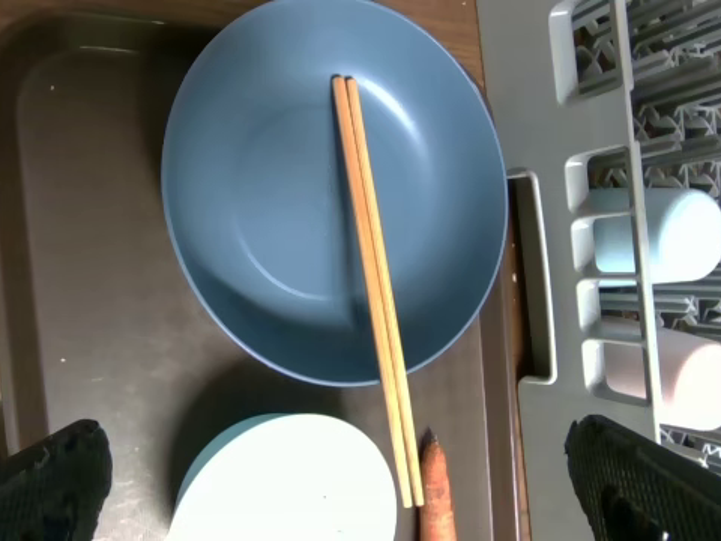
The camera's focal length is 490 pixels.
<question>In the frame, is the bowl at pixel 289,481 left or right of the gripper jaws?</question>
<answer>left</answer>
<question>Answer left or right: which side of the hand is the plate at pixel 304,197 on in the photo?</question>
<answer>left</answer>
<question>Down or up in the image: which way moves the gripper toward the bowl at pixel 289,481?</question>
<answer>down</answer>
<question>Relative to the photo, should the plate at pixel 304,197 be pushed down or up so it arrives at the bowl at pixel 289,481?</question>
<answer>down</answer>
